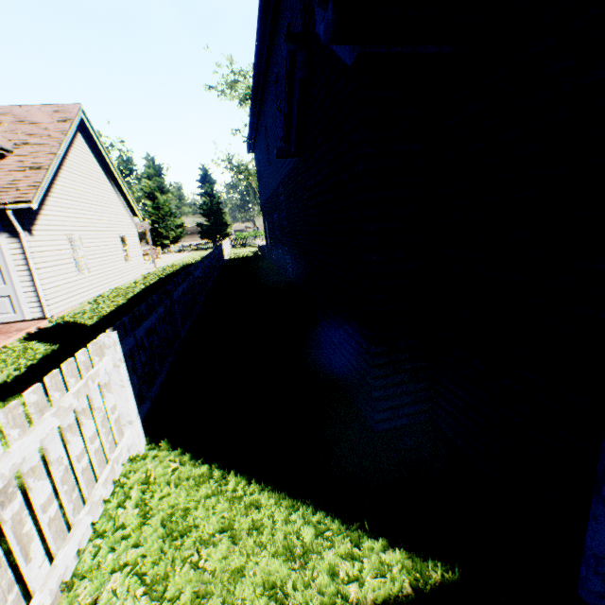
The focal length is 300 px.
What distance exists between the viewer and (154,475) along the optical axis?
2834mm

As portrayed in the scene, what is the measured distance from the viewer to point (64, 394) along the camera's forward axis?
2.17 m

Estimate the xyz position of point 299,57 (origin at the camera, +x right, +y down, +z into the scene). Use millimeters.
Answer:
(-36, -2686, 3312)

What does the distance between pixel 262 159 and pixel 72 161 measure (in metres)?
7.93

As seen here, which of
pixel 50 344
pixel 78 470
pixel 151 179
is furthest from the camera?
pixel 151 179

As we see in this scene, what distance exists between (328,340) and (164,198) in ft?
157

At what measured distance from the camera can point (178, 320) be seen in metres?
5.50

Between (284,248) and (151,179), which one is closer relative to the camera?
(284,248)

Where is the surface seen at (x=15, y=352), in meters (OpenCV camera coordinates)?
(-6.29, 1.09, 6.64)

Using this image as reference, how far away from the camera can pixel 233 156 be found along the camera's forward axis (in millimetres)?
61469

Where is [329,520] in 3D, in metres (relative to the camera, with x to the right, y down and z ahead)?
(0.20, 1.60, 2.22)

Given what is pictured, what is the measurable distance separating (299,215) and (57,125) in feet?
35.7

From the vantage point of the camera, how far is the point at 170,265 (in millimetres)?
24516

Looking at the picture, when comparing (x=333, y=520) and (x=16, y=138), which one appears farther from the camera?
(x=16, y=138)

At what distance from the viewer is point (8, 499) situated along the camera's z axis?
1.59m

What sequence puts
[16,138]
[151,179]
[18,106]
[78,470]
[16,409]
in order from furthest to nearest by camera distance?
[151,179]
[18,106]
[16,138]
[78,470]
[16,409]

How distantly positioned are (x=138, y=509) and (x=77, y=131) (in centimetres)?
1617

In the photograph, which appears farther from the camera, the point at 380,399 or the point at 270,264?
the point at 270,264

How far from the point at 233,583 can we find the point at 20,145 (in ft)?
48.1

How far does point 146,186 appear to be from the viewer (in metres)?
42.4

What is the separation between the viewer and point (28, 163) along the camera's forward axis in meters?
9.88

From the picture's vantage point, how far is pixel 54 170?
10211 millimetres

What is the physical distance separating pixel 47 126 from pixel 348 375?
14956 mm
